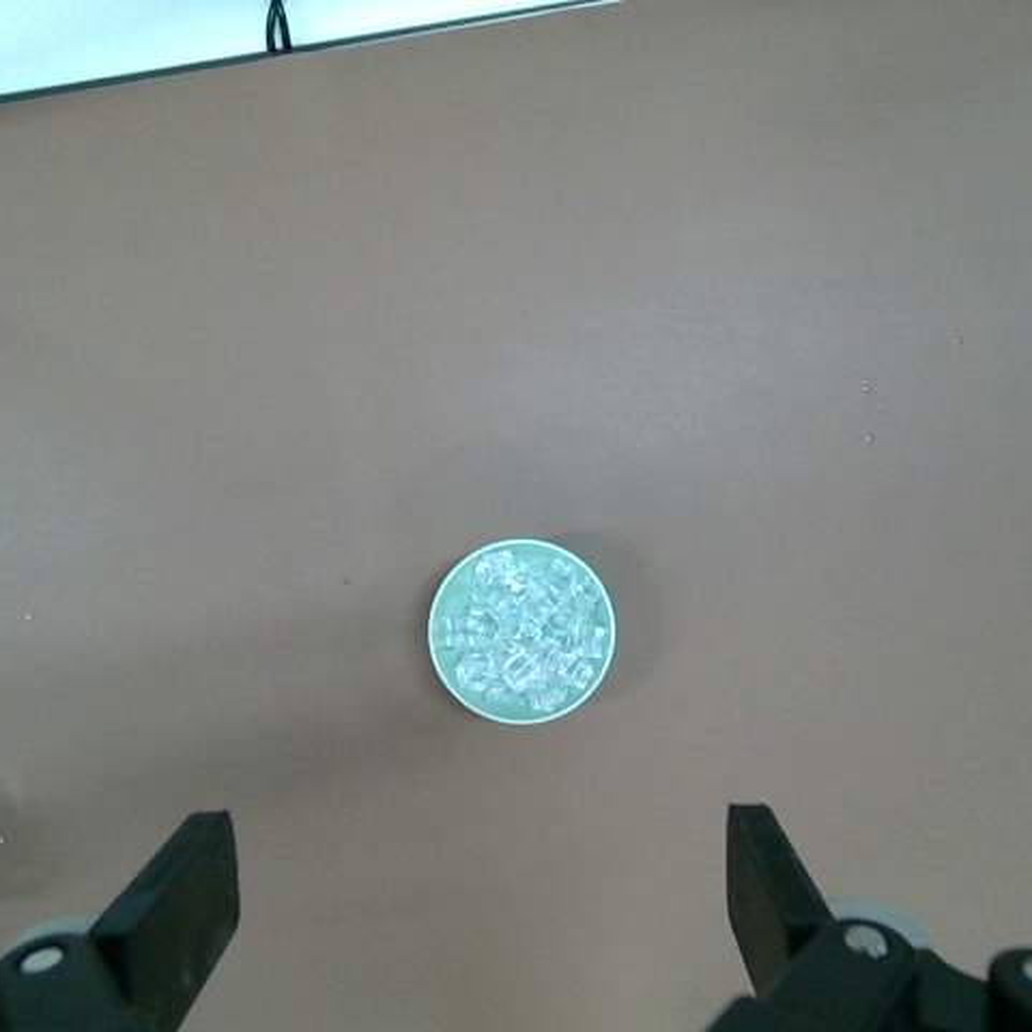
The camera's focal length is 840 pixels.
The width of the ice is 110 millimetres.
